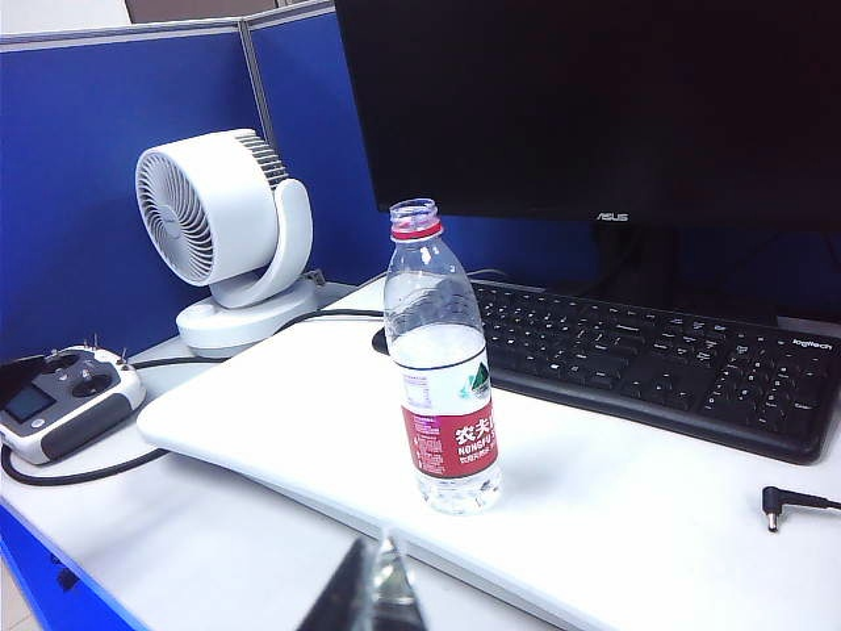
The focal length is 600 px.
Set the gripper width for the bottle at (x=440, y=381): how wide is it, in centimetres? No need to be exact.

approximately 6 centimetres

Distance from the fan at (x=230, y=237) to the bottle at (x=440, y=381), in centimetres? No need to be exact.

approximately 51 centimetres

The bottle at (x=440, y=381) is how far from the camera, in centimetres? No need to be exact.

approximately 38 centimetres

